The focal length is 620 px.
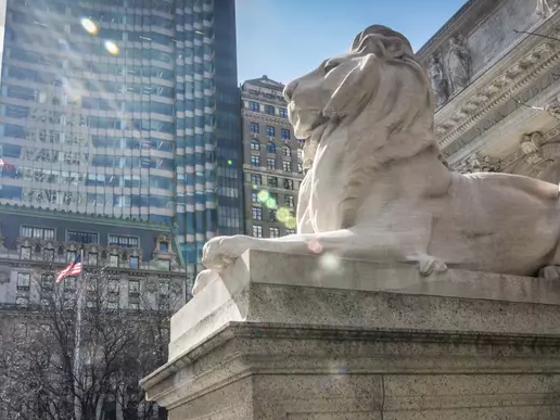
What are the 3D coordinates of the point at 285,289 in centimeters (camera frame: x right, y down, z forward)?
(3, 32, 249)

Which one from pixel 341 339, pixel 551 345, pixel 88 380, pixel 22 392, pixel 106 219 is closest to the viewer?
pixel 341 339

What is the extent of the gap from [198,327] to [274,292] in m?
0.67

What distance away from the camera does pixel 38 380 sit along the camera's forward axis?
96.4ft

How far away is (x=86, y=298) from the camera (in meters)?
34.1

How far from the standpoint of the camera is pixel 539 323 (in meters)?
2.92

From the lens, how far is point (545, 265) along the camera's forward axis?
3.58 m

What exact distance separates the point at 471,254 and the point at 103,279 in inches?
1377

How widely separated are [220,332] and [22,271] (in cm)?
6450

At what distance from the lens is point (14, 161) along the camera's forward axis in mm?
80683

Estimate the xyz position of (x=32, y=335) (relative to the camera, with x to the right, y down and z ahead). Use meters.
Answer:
(-13.03, 6.79, 34.00)

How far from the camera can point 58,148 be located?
8342 centimetres

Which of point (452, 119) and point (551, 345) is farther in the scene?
point (452, 119)

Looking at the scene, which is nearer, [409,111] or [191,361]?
[191,361]

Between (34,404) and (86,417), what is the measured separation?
381 centimetres

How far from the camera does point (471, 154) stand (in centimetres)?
2474

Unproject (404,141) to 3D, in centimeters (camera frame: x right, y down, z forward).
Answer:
(71, -38, 350)

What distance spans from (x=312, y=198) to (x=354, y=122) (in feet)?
1.61

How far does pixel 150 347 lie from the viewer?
32657mm

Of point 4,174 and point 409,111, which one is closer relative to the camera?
point 409,111

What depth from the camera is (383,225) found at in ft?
10.4

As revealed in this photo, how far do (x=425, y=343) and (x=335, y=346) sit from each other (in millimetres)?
431

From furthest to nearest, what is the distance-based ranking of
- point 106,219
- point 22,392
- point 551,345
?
1. point 106,219
2. point 22,392
3. point 551,345
